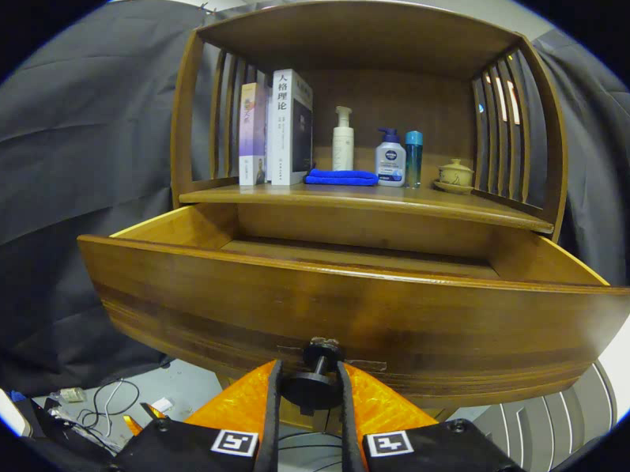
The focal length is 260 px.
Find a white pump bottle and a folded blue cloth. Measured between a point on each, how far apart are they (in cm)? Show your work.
White pump bottle: at (343, 137), depth ≈ 48.2 cm
Folded blue cloth: at (341, 174), depth ≈ 45.4 cm
Difference in the image plane ≈ 11.2 cm
Depth difference = 48.2 - 45.4 = 2.8 cm
Distance = √(difference in the image plane² + depth difference²) = √(11.2² + 2.8²) = 11.5 cm
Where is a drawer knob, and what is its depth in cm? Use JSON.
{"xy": [314, 379], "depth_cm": 11.9}
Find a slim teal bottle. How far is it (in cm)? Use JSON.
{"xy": [413, 157], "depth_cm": 47.2}
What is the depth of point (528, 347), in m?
0.125
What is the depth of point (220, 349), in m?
0.188
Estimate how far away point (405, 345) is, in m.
0.142
